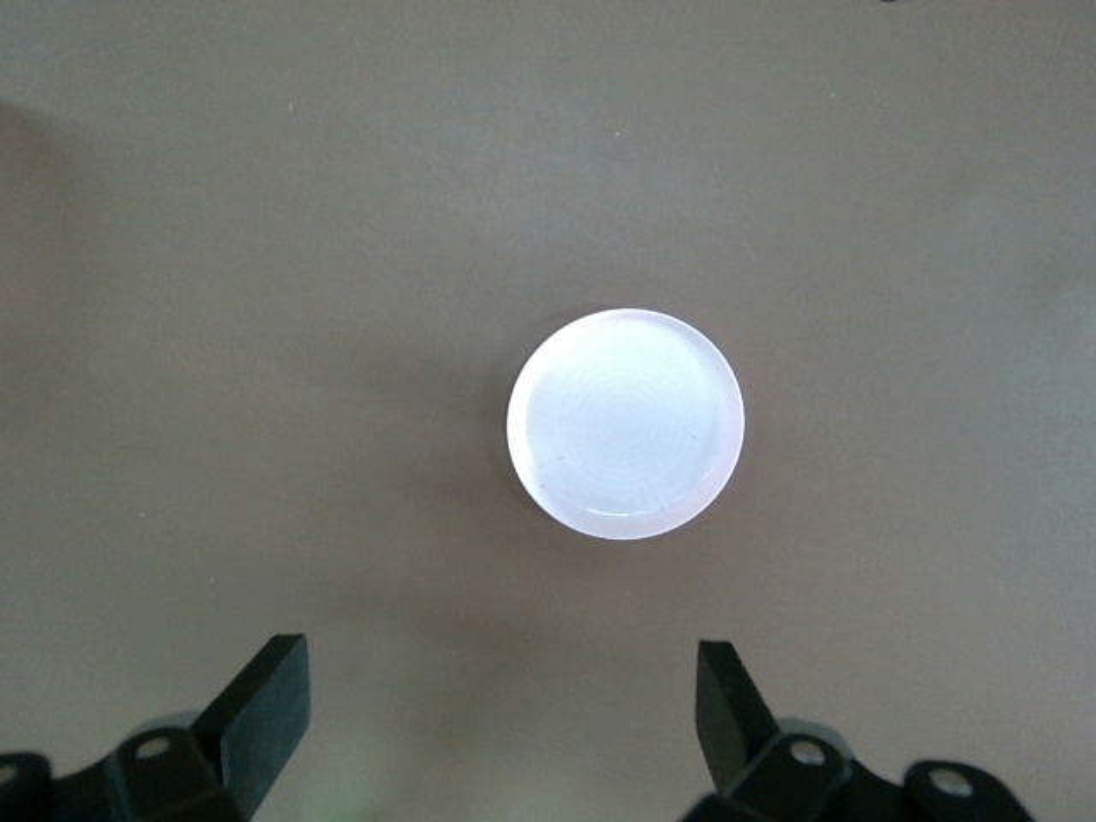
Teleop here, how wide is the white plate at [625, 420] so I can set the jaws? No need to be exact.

Around 19 centimetres across.

